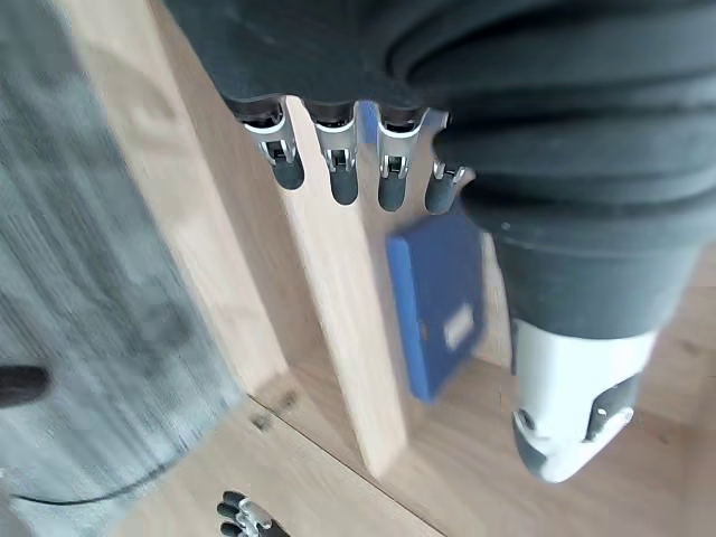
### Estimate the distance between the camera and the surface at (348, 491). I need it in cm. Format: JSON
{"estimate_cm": 56.5}

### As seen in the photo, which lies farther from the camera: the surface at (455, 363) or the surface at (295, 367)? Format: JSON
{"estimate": "surface at (295, 367)"}

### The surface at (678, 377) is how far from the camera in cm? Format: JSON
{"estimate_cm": 53.7}

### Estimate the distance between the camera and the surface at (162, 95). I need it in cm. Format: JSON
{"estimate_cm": 57.8}

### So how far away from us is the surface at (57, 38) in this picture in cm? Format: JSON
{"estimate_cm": 51.8}

